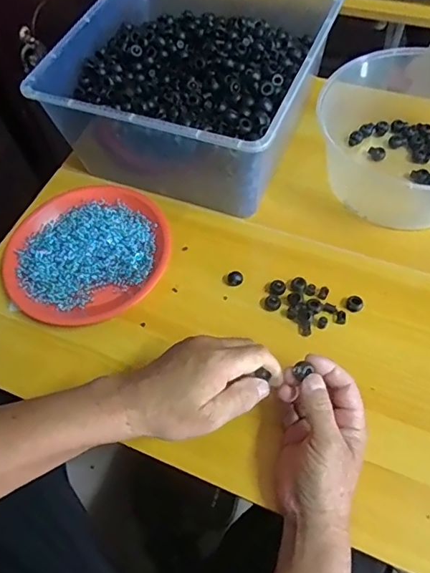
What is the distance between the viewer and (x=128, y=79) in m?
0.621

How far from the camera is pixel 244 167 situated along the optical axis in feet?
1.669

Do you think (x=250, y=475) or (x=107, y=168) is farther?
(x=107, y=168)

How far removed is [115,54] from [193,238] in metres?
0.266

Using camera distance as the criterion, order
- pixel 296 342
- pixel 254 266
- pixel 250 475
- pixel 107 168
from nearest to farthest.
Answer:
pixel 250 475, pixel 296 342, pixel 254 266, pixel 107 168

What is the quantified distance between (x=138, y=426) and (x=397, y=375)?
271 mm

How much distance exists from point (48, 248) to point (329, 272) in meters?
0.328

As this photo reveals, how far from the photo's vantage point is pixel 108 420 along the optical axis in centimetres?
36.5

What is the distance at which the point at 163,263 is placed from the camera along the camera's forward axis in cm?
53.9

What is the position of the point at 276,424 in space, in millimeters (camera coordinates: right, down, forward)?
(60, 134, 454)

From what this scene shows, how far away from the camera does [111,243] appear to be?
1.823 feet

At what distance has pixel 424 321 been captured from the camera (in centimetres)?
50.2

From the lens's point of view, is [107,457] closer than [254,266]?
No

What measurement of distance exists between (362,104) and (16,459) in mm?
601

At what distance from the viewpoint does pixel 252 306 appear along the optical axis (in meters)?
0.534

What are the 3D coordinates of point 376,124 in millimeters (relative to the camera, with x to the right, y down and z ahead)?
(223, -223, 652)

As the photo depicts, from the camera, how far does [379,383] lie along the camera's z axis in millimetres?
476

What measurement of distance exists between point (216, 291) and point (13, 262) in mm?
243

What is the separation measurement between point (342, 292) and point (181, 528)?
579 millimetres

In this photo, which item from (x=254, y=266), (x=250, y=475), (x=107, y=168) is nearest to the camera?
(x=250, y=475)

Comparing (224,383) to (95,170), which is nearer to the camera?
(224,383)

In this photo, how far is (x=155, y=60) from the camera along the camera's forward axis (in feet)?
2.032

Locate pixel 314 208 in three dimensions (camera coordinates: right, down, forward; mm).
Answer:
(126, -99, 600)
